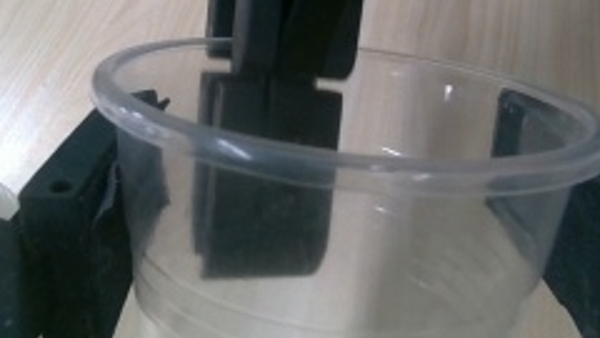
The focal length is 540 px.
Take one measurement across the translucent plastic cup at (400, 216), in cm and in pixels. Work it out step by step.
True span ≈ 5.6 cm
Edge pixels: (128, 216), (558, 216)
Span in the image = 558 − 128 = 430 px
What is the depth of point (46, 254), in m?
0.07
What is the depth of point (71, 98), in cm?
27.4
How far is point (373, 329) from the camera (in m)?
0.06
